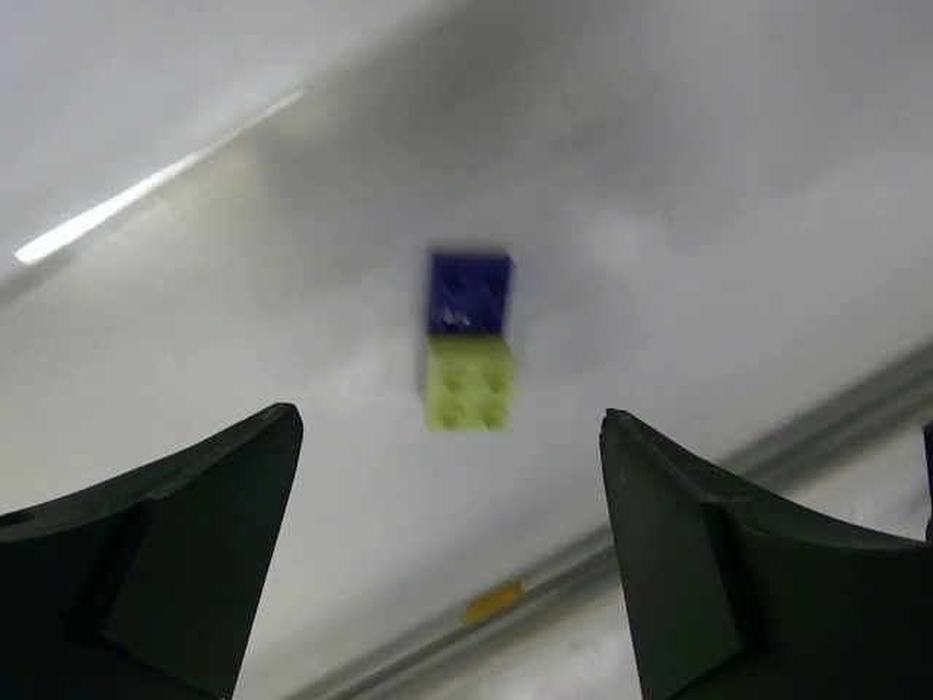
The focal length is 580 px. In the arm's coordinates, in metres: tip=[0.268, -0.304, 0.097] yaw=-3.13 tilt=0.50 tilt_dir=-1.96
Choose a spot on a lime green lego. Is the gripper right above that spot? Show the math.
Lime green lego: at (471, 371)
Spot straight below the gripper: (407, 309)
Gap right in the image ≈ 0.021 m
Gap up in the image ≈ -0.016 m
Image right, in the arm's axes = (cos(yaw), sin(yaw)) = (cos(-3.13), sin(-3.13)) = (-1.000, -0.012)
Image up, in the arm's axes = (-sin(yaw), cos(yaw)) = (0.012, -1.000)
Move = gap right × image right + gap up × image up = 0.021 × (-1.000, -0.012) + (-0.016) × (0.012, -1.000) = (-0.021, 0.016) m
Goal = tip + move = (0.268, -0.304) + (-0.021, 0.016) = (0.247, -0.288) m
Distance to move = √((-0.021)² + 0.016²) = 0.026 m
Lined up (within 0.02 m)? 0.026 ≥ 0.02, so no
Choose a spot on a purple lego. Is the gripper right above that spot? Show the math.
Purple lego: at (468, 288)
Spot straight below the gripper: (407, 309)
Gap right in the image ≈ 0.023 m
Gap up in the image ≈ 0.011 m
Image right, in the arm's axes = (cos(yaw), sin(yaw)) = (cos(-3.13), sin(-3.13)) = (-1.000, -0.012)
Image up, in the arm's axes = (-sin(yaw), cos(yaw)) = (0.012, -1.000)
Move = gap right × image right + gap up × image up = 0.023 × (-1.000, -0.012) + 0.011 × (0.012, -1.000) = (-0.023, -0.011) m
Goal = tip + move = (0.268, -0.304) + (-0.023, -0.011) = (0.245, -0.315) m
Distance to move = √((-0.023)² + (-0.011)²) = 0.025 m
Lined up (within 0.02 m)? 0.025 ≥ 0.02, so no
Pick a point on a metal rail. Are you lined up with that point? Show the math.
Metal rail: at (856, 419)
Spot straight below the gripper: (407, 309)
Gap right in the image ≈ 0.235 m
Gap up in the image ≈ -0.077 m
Image right, in the arm's axes = (cos(yaw), sin(yaw)) = (cos(-3.13), sin(-3.13)) = (-1.000, -0.012)
Image up, in the arm's axes = (-sin(yaw), cos(yaw)) = (0.012, -1.000)
Move = gap right × image right + gap up × image up = 0.235 × (-1.000, -0.012) + (-0.077) × (0.012, -1.000) = (-0.236, 0.074) m
Goal = tip + move = (0.268, -0.304) + (-0.236, 0.074) = (0.032, -0.230) m
Distance to move = √((-0.236)² + 0.074²) = 0.247 m
Lined up (within 0.02 m)? 0.247 ≥ 0.02, so no
